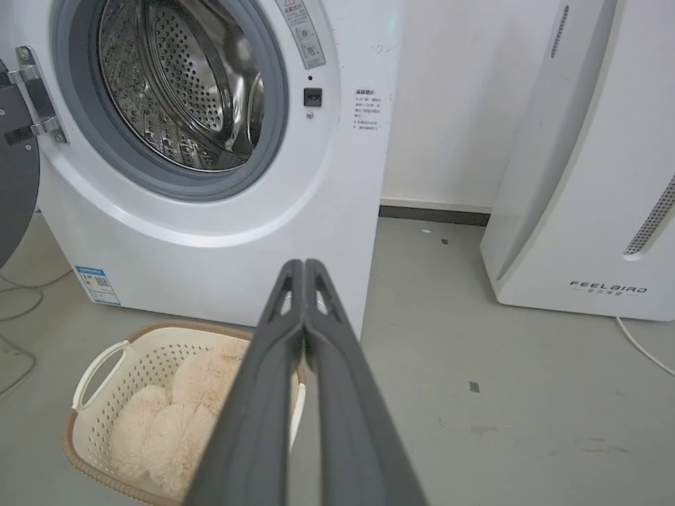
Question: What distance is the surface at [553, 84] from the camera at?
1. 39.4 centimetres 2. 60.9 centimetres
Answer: 2

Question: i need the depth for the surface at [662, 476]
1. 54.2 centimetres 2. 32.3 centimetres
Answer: 1

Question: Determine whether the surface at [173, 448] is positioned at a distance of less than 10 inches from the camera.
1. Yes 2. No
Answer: 2

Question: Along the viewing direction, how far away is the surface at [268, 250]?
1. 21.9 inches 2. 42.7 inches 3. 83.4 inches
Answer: 1

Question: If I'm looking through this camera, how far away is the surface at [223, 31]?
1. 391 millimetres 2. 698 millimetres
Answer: 2

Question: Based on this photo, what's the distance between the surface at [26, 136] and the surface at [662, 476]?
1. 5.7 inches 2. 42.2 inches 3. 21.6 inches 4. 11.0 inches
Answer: 2

